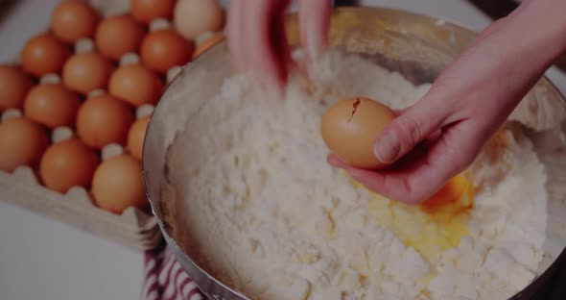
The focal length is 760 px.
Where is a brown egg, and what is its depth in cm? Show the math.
Position in the image: (355, 130)
Edges: (350, 164), (360, 97)
Size in pixels = √((360 − 350)² + (164 − 97)²) = 68 px
Actual size ≈ 4.4 cm
Distance from the camera = focal length × actual size ÷ size in pixels = 760 × 4.4 ÷ 68 = 49.2 cm
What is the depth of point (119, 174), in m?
0.57
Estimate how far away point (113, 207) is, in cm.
57.0
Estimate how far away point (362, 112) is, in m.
0.49
